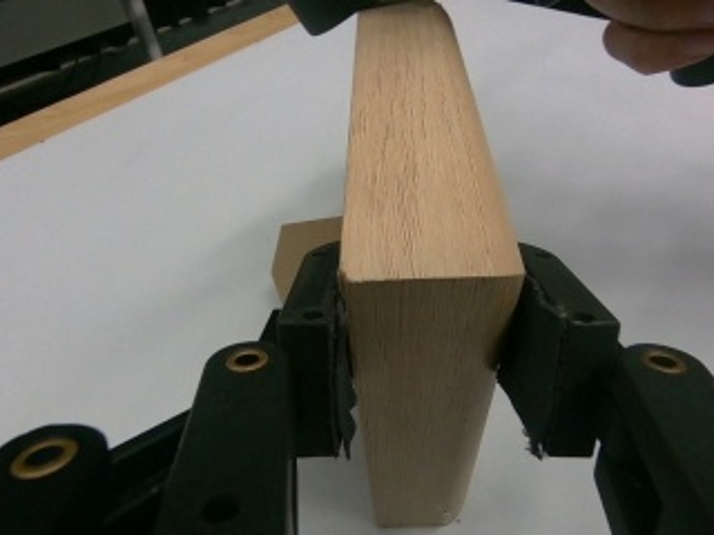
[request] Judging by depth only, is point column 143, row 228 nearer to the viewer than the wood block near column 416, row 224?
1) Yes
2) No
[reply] 2
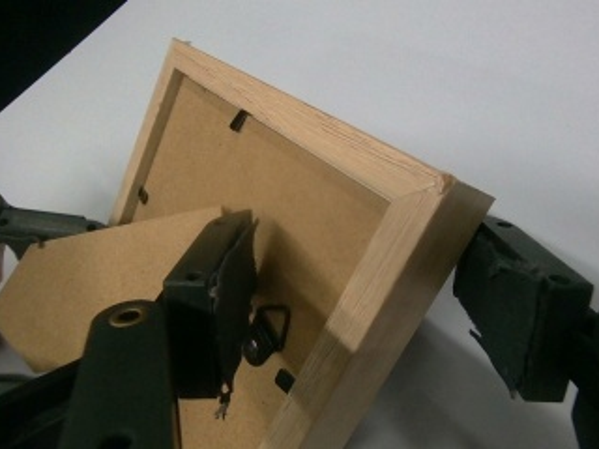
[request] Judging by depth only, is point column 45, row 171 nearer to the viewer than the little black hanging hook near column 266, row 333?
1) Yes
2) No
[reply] 2
